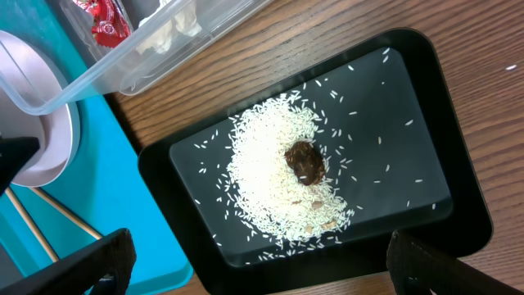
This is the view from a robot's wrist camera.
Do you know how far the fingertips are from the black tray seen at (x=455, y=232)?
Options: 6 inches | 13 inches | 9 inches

9 inches

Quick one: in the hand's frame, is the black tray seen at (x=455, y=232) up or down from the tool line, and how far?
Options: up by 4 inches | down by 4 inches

down by 4 inches

